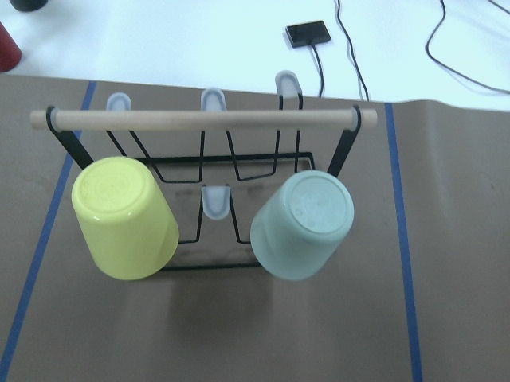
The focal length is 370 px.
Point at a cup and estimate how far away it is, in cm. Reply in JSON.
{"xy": [128, 224], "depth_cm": 25.8}
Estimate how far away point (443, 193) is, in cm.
44.7
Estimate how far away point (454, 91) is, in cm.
65.2
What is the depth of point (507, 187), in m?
0.453
